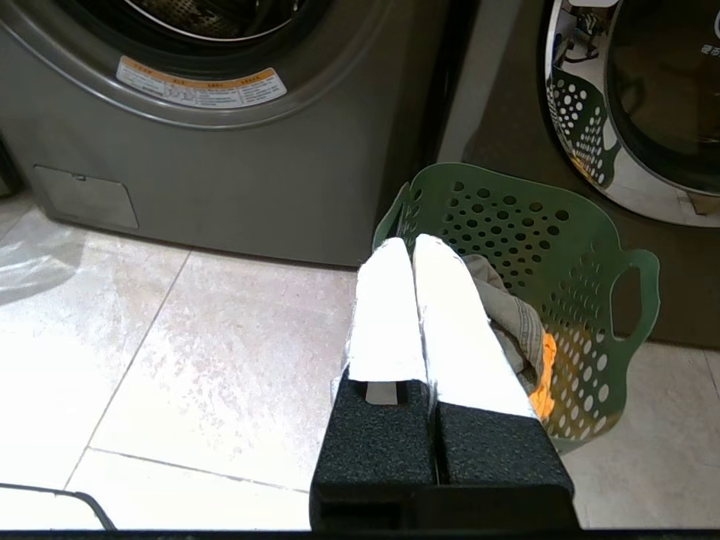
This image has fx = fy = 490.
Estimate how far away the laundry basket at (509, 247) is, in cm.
61.6
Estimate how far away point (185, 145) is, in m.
0.741
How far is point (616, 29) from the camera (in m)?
0.513
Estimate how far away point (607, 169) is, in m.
0.638
